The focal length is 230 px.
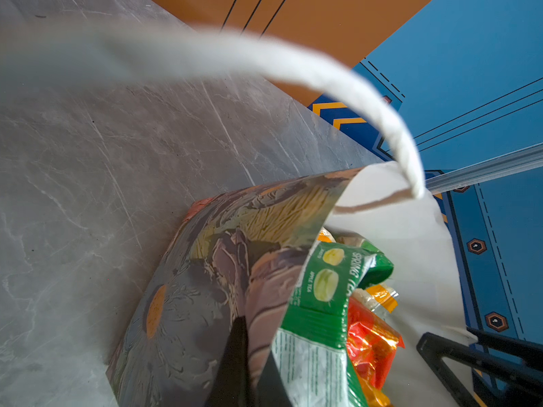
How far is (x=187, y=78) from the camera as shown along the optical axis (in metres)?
0.399

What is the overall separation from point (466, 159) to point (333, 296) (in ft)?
3.174

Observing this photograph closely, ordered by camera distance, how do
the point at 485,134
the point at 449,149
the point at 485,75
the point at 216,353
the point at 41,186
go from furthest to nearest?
1. the point at 449,149
2. the point at 485,134
3. the point at 485,75
4. the point at 41,186
5. the point at 216,353

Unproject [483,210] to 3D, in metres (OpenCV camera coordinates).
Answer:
(0.735, 0.023, 0.873)

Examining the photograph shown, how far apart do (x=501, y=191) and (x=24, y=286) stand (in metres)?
1.206

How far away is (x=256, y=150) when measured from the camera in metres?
0.455

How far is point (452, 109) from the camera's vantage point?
64.0cm

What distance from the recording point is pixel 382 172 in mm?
138

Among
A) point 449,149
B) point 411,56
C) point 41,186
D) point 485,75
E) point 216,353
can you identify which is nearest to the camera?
point 216,353

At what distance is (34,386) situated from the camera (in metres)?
0.199

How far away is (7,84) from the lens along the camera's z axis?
0.789 feet

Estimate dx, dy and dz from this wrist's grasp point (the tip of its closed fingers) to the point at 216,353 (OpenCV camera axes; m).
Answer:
(-0.015, 0.012, 0.003)

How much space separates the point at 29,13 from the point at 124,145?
0.202 m

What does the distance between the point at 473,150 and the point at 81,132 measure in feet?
3.364

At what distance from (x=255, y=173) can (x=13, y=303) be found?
355mm

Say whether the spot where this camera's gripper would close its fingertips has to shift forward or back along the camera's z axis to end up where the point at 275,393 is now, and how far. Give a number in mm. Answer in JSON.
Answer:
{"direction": "back", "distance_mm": 35}

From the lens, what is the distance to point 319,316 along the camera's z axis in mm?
113

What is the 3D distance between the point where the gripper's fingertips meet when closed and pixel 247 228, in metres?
0.042

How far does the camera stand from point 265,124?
19.32 inches

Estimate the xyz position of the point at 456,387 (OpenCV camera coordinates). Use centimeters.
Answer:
(13.0, 12.3, 17.8)

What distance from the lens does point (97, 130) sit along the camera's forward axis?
11.34 inches

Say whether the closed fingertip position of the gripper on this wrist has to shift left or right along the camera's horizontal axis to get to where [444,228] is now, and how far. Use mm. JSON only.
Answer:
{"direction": "right", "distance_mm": 140}

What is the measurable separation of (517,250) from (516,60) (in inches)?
21.89

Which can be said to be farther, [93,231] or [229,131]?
[229,131]

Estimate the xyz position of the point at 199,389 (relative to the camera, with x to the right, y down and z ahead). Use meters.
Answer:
(-0.033, 0.078, 0.101)

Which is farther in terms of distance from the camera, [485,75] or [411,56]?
[485,75]
